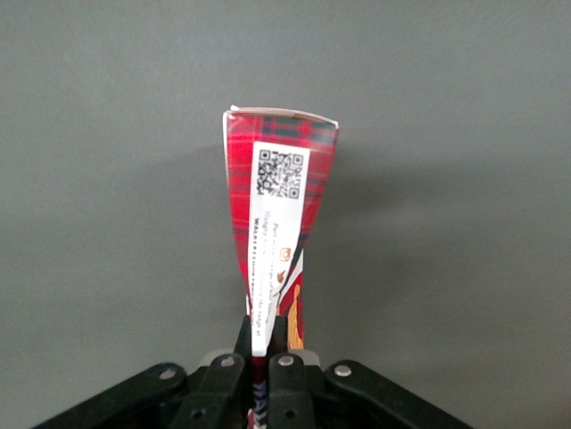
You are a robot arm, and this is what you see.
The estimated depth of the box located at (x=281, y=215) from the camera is 4.8 inches.
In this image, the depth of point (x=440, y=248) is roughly 10.7 inches.
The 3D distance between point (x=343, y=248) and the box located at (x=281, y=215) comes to 6.1 inches.
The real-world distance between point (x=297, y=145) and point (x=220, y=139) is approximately 5.5 inches.
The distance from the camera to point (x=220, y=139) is 9.7 inches.
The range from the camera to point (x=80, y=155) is 9.7 inches.
